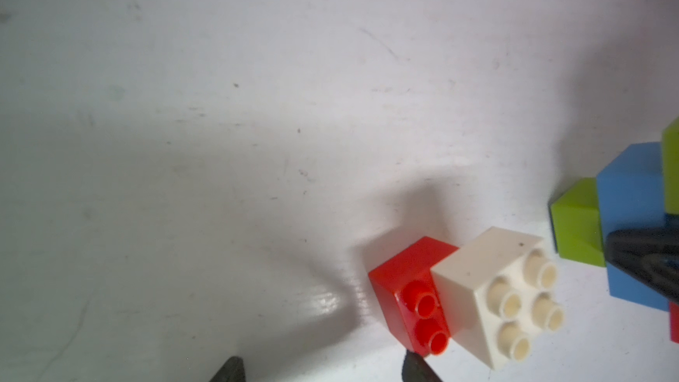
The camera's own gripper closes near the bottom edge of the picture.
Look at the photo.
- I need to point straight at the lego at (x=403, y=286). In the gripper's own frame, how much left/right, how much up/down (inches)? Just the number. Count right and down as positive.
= [1.0, -1.2]
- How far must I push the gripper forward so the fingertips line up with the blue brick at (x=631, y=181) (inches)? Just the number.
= 1.1
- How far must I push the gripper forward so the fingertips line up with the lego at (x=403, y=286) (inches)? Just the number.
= 0.2
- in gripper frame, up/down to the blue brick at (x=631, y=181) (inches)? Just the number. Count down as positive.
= -2.2
